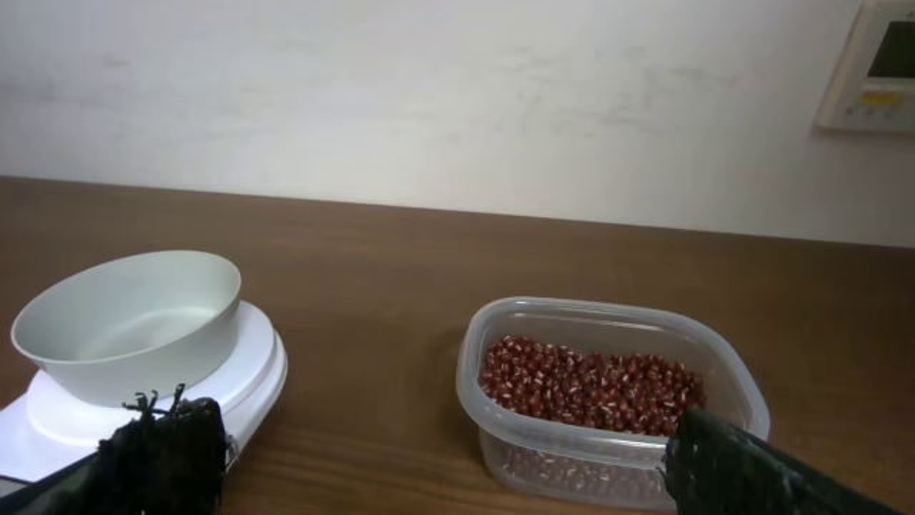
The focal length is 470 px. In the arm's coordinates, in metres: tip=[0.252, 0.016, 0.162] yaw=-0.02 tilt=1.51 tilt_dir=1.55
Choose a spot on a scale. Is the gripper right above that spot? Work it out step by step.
Scale: at (55, 427)
Where the gripper would land: below the picture
Error right in the picture ≈ -0.226 m
Error up in the picture ≈ 0.116 m
Picture right, in the arm's axes = (cos(yaw), sin(yaw)) = (cos(-0.02), sin(-0.02)) = (1.000, -0.020)
Picture up, in the arm's axes = (-sin(yaw), cos(yaw)) = (0.020, 1.000)
Move = error right · picture right + error up · picture up = -0.226 · (1.000, -0.020) + 0.116 · (0.020, 1.000) = (-0.224, 0.121) m
Target = tip + move = (0.252, 0.016) + (-0.224, 0.121) = (0.028, 0.137) m
Distance to move = √((-0.224)² + 0.121²) = 0.255 m
Lined up (within 0.02 m)? 0.255 ≥ 0.02, so no
